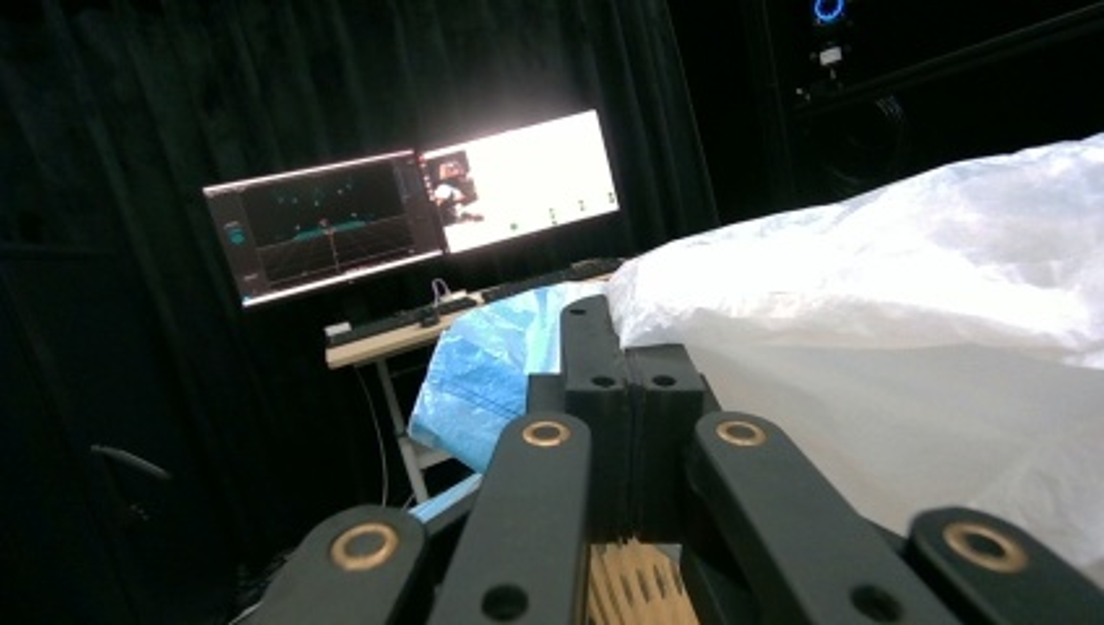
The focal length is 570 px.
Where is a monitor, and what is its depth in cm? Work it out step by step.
Position in the image: (318, 227)
Endpoints: (222, 249), (428, 200)
Apparent span = √((428 − 222)² + (249 − 200)²) = 212 px
True span ≈ 58.9 cm
Distance from the camera = focal length × true span ÷ apparent span = 570 × 58.9 ÷ 212 = 158.4 cm
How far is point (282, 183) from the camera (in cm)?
159.8
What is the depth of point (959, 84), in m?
1.045
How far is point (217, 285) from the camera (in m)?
1.761
